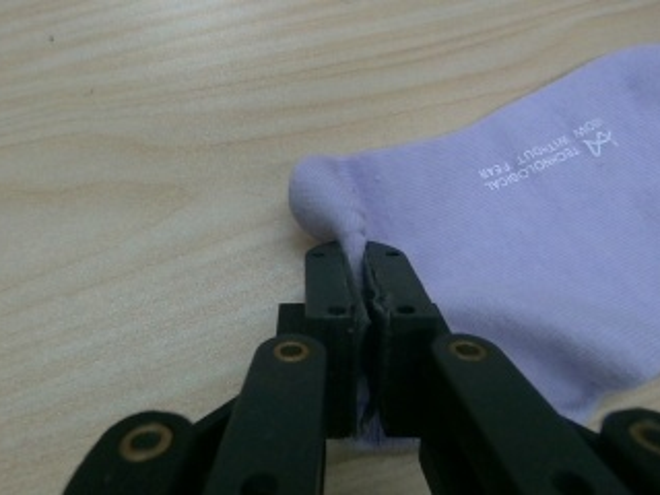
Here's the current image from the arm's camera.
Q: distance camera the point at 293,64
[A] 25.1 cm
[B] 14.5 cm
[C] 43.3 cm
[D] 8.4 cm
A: [B]
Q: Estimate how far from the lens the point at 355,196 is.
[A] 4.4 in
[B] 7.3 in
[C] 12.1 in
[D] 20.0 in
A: [A]
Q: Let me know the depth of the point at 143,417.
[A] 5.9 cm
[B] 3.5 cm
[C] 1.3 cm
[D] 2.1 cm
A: [A]
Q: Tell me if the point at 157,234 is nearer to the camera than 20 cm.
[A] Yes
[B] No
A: [A]
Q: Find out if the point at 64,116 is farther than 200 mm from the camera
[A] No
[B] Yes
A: [A]
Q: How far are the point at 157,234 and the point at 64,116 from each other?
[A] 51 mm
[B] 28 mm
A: [A]
